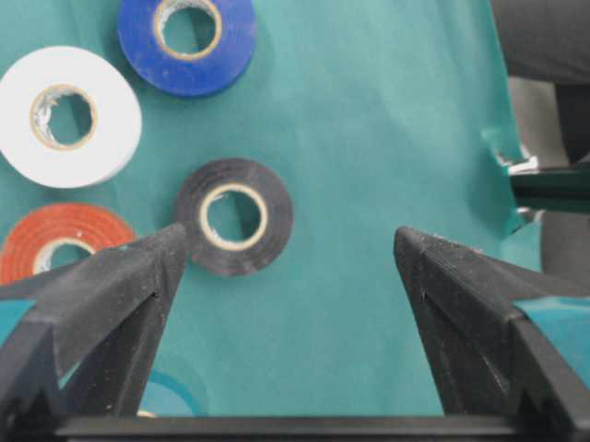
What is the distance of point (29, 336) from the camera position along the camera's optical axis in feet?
0.296

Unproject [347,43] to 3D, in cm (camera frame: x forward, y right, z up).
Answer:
(35.5, 3.6, 10.5)

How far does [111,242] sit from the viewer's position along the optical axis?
32.6 centimetres

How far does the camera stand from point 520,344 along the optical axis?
3.76 inches

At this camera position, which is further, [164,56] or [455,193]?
[455,193]

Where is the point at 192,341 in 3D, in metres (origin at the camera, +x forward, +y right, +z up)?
(0.350, -0.057, -0.074)

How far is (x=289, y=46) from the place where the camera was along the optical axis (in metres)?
0.352

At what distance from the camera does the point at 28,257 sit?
0.323 metres

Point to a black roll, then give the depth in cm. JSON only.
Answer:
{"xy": [235, 218], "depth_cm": 35.1}

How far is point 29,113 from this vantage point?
32.2 centimetres

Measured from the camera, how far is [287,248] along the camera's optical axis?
0.354 meters

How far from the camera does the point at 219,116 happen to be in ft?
1.147

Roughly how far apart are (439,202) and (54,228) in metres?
0.225

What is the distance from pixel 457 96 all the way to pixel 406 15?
59 mm

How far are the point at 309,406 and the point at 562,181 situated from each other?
0.193 metres

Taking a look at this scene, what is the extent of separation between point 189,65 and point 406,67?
0.130 meters

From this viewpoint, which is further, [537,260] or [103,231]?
[537,260]
